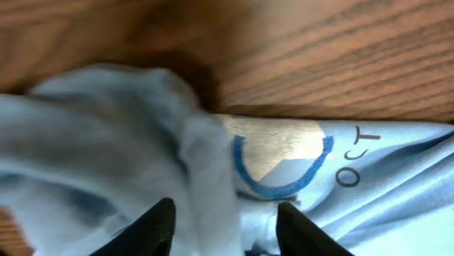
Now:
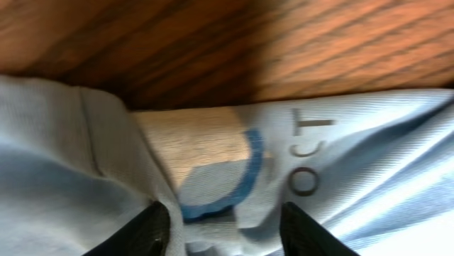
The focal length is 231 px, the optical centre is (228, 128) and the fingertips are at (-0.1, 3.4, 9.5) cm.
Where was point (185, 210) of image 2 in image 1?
[264, 190]
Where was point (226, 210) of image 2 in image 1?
[291, 193]
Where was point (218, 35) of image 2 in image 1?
[316, 72]
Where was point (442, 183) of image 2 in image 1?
[443, 186]
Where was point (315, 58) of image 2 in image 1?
[371, 95]
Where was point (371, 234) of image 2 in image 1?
[389, 222]
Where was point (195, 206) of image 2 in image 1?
[272, 187]
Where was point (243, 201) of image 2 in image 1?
[304, 188]
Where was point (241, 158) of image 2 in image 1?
[313, 156]
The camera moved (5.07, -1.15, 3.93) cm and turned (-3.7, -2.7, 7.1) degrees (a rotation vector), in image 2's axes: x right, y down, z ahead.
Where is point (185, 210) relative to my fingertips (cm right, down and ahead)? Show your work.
Same point in image 1: (264, 190)
Lens distortion: small
With the camera's turn undone = (264, 190) rotated by (3.7, 2.7, -7.1) degrees = (281, 169)
Parallax in x = 281 - 185 = 96 px
Pixels from centre = 281 - 228 = 53 px
Depth = (focal length · move right - pixels from centre · move ahead) / parallax = (231 · 5.07 - 53 · 3.93) / 96 = (1171.17 - 208.29) / 96 = 962.88 / 96 = 10.0 cm
Right of the camera = (x - centre x) · depth / focal length = (185 - 228) · 10.0 / 231 = -1.9 cm
Down from the camera = (y - centre y) · depth / focal length = (210 - 128) · 10.0 / 231 = 3.5 cm
From the fingertips = (right, down, depth) - fingertips = (-1.9, 3.5, 10.0) - (-0.1, 3.4, 9.5) = (-1.8, 0.1, 0.5) cm
Is that point where the fingertips would close? yes
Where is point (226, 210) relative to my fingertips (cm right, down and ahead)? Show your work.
Same point in image 1: (291, 193)
Lens distortion: small
With the camera's turn undone = (291, 193) rotated by (3.7, 2.7, -7.1) degrees = (308, 169)
Parallax in x = 308 - 226 = 82 px
Pixels from centre = 308 - 228 = 80 px
Depth = (focal length · move right - pixels from centre · move ahead) / parallax = (231 · 5.07 - 80 · 3.93) / 82 = (1171.17 - 314.4) / 82 = 856.77 / 82 = 10.4 cm
Right of the camera = (x - centre x) · depth / focal length = (226 - 228) · 10.4 / 231 = -0.1 cm
Down from the camera = (y - centre y) · depth / focal length = (210 - 128) · 10.4 / 231 = 3.7 cm
From the fingertips = (right, down, depth) - fingertips = (-0.1, 3.7, 10.4) - (-0.1, 3.4, 9.5) = (0.0, 0.3, 0.9) cm
Is that point where the fingertips would close? maybe
